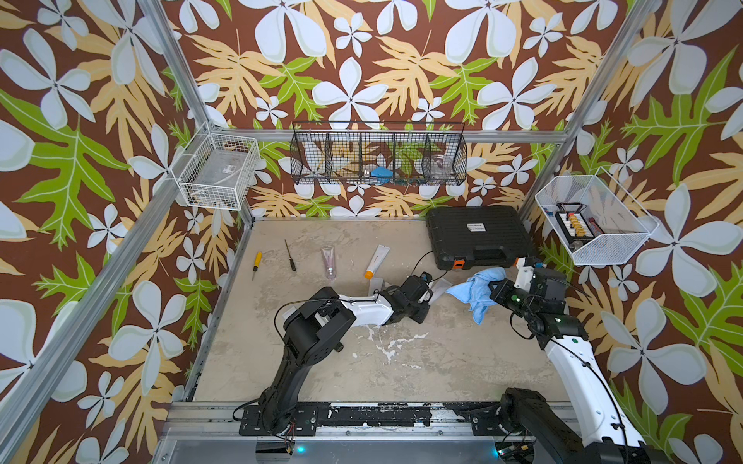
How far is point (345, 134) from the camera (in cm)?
93.0
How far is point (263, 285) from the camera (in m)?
1.029
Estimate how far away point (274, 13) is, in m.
0.710
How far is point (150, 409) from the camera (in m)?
0.700
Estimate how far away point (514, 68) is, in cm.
81.1
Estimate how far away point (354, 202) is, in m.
1.207
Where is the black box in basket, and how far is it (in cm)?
(572, 223), 84.7 cm
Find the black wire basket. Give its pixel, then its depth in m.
(336, 153), 1.005 m
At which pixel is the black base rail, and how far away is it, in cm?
(485, 418), 75.6 cm
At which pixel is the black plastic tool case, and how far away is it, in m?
(466, 236), 1.102 m
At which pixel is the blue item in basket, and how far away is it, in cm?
(382, 174), 96.3 cm
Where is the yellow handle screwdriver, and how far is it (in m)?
(259, 256), 1.093 m
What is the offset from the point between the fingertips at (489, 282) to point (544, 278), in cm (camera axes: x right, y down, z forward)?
2.9, -3.6, -21.2
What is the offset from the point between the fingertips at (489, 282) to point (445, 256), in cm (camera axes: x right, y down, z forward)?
-7.5, -7.1, 19.6
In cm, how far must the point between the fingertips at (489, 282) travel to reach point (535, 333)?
25.4
